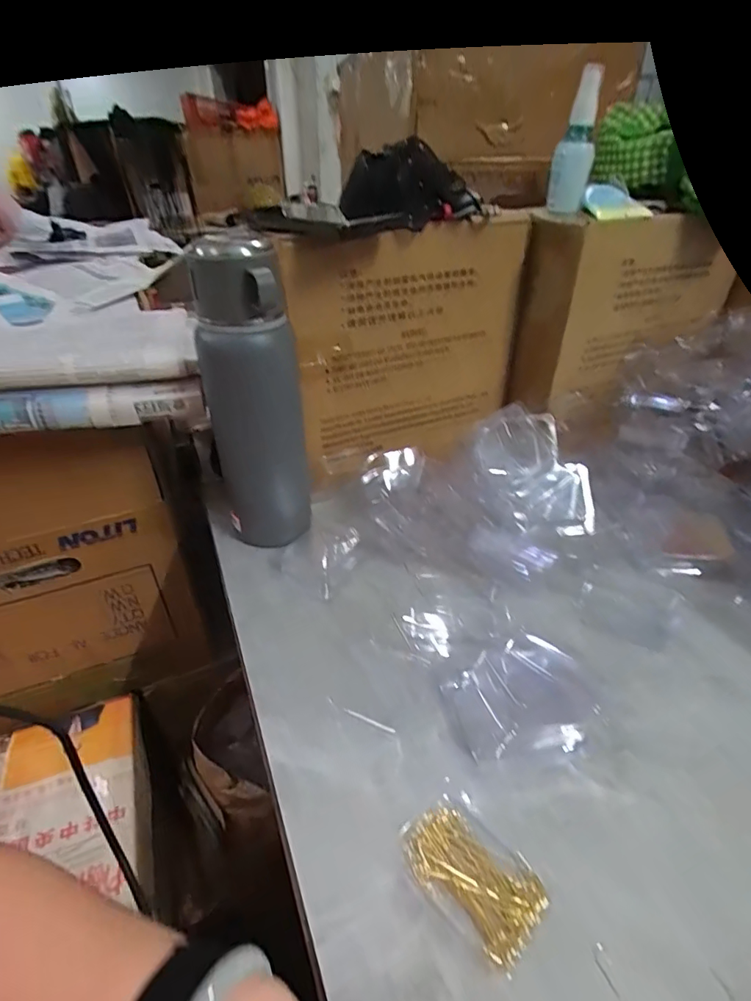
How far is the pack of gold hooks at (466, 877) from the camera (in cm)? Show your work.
Edges: (413, 822), (528, 943)
Real size ≈ 9.3 cm
Apparent size = √((528 − 413)² + (943 − 822)²) = 167 px
Focal length ≈ 480 px
Depth = focal length × real size ÷ apparent size = 480 × 9.3 ÷ 167 = 26.7 cm
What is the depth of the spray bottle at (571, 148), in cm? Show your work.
Edges: (599, 63), (558, 215)
Real size ≈ 15.9 cm
Apparent size = √((599 − 558)² + (215 − 63)²) = 157 px
Depth = focal length × real size ÷ apparent size = 480 × 15.9 ÷ 157 = 48.6 cm
